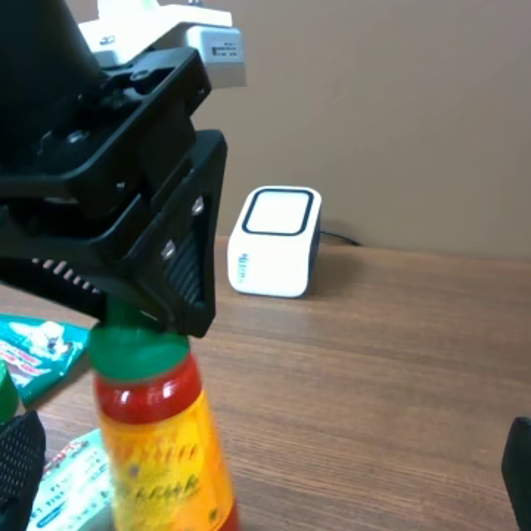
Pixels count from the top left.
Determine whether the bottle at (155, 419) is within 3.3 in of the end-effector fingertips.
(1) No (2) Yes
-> 1
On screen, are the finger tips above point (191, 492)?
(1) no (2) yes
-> 2
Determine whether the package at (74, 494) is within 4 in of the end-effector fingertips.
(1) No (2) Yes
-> 1
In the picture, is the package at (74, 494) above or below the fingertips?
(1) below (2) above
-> 1
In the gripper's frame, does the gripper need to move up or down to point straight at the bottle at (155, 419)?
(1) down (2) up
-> 1
